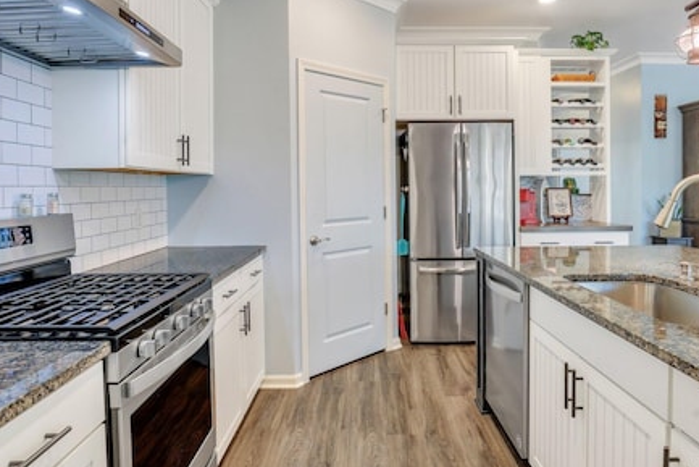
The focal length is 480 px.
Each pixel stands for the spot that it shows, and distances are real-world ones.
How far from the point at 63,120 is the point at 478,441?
233 cm

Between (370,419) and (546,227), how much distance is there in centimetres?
226

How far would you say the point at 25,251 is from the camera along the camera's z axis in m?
1.70

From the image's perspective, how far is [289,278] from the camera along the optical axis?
3.00 meters

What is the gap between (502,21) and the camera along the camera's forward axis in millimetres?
4032

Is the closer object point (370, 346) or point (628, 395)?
point (628, 395)

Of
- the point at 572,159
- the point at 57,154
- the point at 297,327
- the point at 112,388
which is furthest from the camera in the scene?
the point at 572,159

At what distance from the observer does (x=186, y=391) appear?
163 cm

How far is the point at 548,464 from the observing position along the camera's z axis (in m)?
1.84

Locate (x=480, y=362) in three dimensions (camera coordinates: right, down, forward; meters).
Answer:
(0.72, 0.70, 2.67)

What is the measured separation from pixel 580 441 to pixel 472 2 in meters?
3.17

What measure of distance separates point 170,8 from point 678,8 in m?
3.88

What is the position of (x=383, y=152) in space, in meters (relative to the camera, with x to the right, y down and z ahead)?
(0.25, -0.59, 3.46)

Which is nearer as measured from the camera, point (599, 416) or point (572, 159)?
point (599, 416)

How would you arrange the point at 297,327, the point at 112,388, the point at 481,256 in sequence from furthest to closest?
the point at 297,327, the point at 481,256, the point at 112,388

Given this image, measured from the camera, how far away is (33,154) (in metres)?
1.83

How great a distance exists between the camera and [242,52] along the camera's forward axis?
2.89m

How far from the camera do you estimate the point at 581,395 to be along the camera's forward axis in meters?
1.53

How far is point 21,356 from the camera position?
109cm

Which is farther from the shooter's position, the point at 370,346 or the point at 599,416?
the point at 370,346

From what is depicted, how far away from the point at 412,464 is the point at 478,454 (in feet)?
1.04

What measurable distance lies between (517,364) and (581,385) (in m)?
0.60

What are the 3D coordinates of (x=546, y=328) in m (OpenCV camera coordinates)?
(0.74, 0.35, 1.81)
